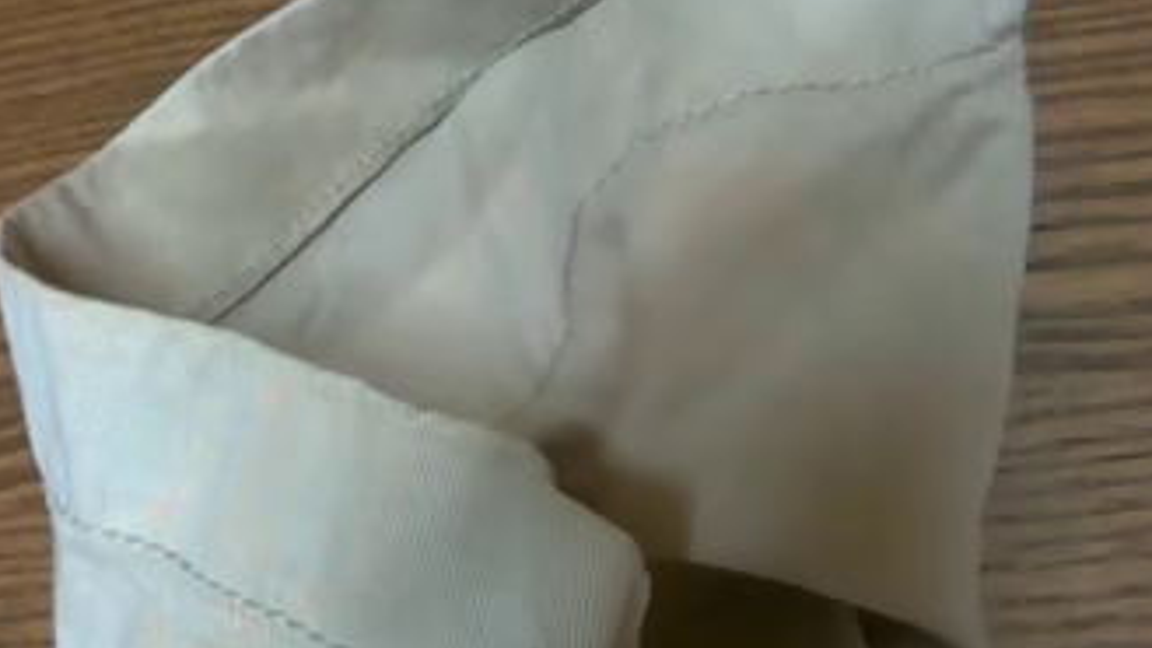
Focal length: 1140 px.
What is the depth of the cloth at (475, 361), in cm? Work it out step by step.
Physical size ≈ 13.7 cm
Edge pixels: (16, 364), (1010, 358)
Size in the image = √((1010 − 16)² + (364 − 358)²) = 994 px
Distance = focal length × physical size / size in the image = 1140 × 13.7 / 994 = 15.7 cm
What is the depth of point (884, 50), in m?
0.152
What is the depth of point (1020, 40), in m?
0.152
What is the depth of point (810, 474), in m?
0.144
